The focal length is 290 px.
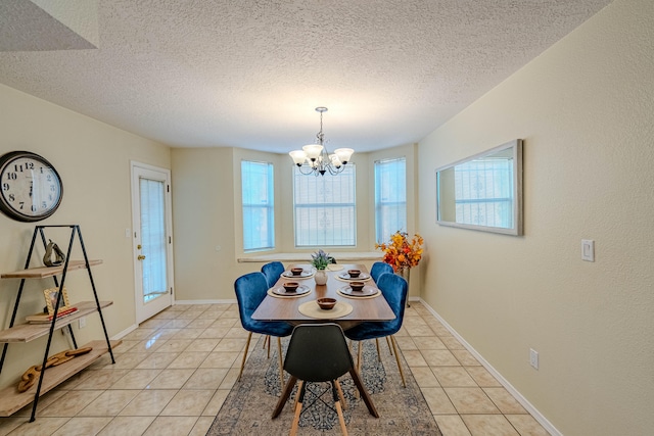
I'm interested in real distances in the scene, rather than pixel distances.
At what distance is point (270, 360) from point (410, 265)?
224 cm

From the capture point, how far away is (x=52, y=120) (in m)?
2.66

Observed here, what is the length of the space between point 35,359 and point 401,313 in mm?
3054

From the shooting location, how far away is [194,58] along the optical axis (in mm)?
1896

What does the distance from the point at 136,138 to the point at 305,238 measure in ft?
9.49

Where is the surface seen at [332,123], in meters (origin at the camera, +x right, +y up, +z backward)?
(0.06, 1.08, -3.33)

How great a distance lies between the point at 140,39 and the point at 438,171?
3.18 m

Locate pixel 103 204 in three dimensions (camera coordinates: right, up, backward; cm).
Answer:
(-247, 15, -325)

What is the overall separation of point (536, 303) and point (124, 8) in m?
2.96

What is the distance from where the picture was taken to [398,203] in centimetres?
477

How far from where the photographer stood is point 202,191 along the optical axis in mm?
4559

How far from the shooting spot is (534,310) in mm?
2021

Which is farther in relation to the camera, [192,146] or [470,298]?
[192,146]

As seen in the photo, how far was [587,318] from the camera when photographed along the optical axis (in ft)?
5.32

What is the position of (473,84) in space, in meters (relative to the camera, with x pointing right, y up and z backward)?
(1.18, 1.07, -2.35)

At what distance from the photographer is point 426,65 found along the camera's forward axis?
2.03 meters

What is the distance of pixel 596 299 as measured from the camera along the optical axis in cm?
156

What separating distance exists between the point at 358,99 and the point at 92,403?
3.26 m

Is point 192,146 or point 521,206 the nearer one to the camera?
point 521,206

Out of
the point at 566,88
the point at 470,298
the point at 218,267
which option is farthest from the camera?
the point at 218,267

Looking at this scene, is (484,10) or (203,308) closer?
(484,10)

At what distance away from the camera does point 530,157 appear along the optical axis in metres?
2.04

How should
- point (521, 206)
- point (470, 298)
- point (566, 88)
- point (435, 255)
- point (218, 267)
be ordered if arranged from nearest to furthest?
point (566, 88) < point (521, 206) < point (470, 298) < point (435, 255) < point (218, 267)
